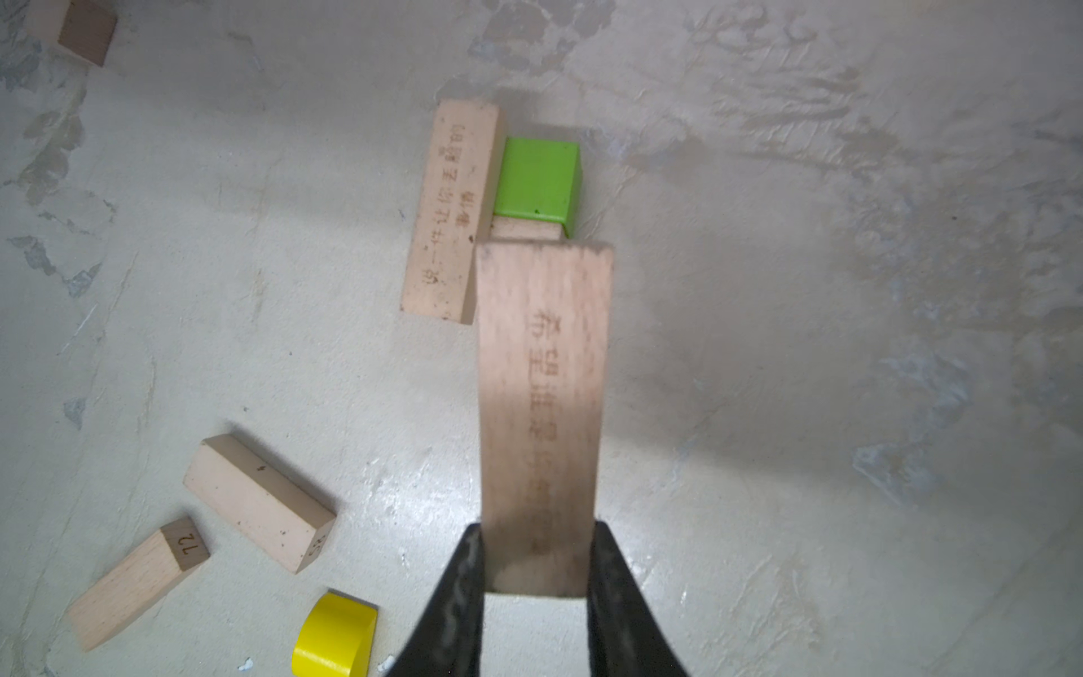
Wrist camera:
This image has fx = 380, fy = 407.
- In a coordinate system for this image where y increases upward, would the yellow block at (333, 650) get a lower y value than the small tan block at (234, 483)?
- yes
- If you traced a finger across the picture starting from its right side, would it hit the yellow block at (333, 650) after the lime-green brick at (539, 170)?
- yes
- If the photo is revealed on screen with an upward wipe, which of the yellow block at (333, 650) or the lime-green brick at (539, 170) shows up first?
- the yellow block
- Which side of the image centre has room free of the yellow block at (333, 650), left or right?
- right
